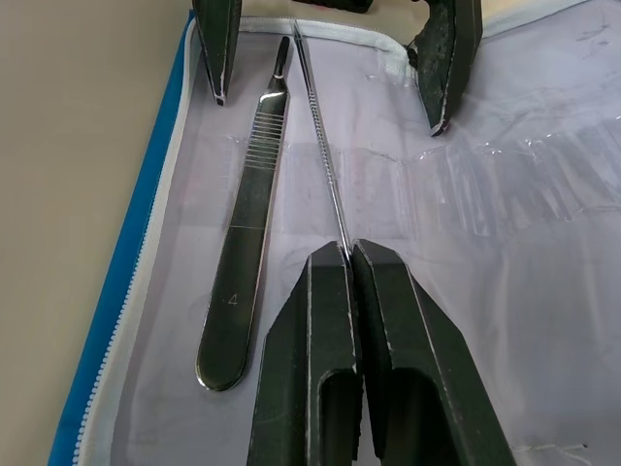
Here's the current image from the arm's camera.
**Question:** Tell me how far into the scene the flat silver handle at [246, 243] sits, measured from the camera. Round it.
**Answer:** Looks like 10 centimetres.

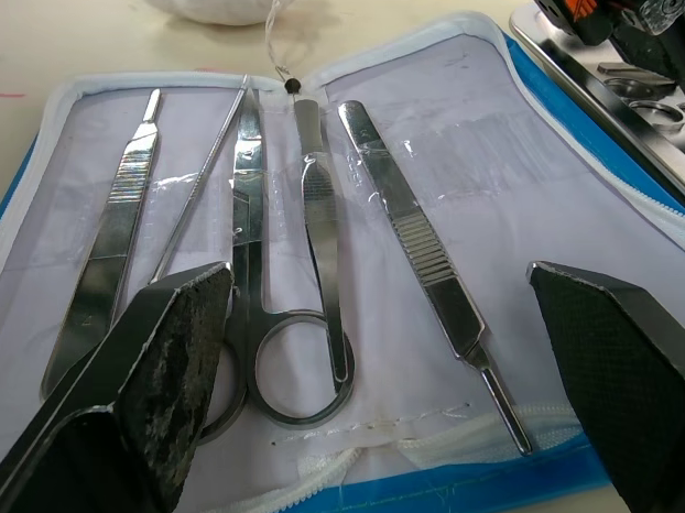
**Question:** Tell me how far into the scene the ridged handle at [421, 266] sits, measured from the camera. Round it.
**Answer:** Looks like 11 centimetres.

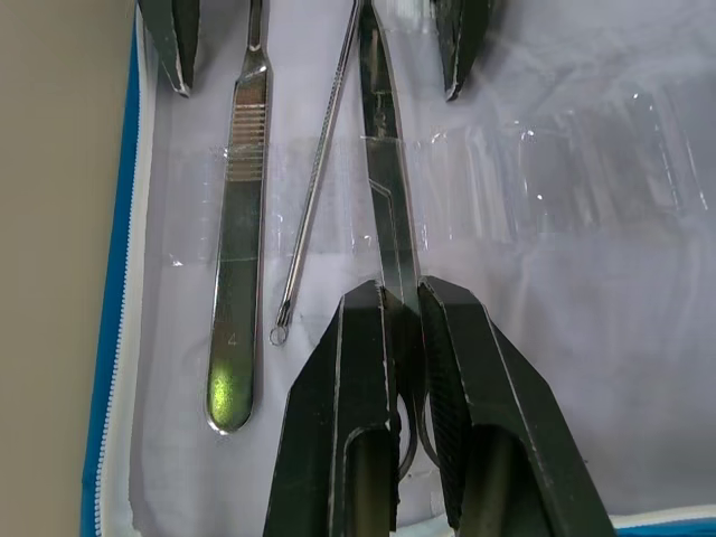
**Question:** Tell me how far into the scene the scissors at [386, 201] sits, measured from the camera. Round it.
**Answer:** Looks like 12 centimetres.

